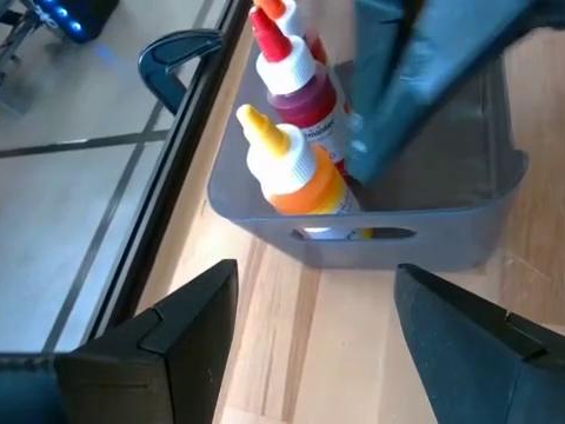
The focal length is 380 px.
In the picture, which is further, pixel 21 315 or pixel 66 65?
pixel 66 65

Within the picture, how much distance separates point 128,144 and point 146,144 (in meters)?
0.133

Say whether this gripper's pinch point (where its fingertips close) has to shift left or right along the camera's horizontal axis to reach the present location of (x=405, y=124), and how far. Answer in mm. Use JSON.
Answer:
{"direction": "right", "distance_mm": 25}

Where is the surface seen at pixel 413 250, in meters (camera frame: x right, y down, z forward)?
(0.062, 0.018, 0.179)

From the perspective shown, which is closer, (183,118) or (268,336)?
(268,336)

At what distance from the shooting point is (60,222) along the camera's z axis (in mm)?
1924

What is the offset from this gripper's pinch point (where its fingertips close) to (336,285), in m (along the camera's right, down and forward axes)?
(0.020, 0.024, 0.118)

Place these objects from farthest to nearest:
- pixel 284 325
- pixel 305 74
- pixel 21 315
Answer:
pixel 21 315 → pixel 284 325 → pixel 305 74

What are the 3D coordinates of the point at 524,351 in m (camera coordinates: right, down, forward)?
(0.038, 0.022, 0.059)

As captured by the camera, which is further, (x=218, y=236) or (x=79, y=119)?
(x=79, y=119)

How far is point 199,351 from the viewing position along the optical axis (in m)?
0.073

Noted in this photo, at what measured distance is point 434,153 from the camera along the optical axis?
241 millimetres

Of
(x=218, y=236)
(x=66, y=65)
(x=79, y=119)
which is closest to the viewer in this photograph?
(x=218, y=236)

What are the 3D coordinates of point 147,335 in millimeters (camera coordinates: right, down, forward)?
(-22, 20, 63)

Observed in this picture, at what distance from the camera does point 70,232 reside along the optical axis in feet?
6.051

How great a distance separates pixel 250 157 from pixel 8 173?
2.854 metres

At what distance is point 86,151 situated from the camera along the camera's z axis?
216.5cm

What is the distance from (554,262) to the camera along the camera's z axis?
0.183m

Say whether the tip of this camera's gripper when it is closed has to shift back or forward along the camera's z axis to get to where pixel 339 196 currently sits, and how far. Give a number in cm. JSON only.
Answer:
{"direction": "forward", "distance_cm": 6.4}

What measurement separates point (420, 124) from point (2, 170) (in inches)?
118.72

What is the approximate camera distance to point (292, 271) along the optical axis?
24.4 cm

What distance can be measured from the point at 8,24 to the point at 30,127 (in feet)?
3.427

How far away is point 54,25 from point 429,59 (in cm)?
368.9

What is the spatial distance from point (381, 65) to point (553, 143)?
15.7 cm

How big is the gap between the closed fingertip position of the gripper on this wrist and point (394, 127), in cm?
5.2

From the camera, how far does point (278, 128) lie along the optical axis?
149 mm

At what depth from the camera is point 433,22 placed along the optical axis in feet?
0.324
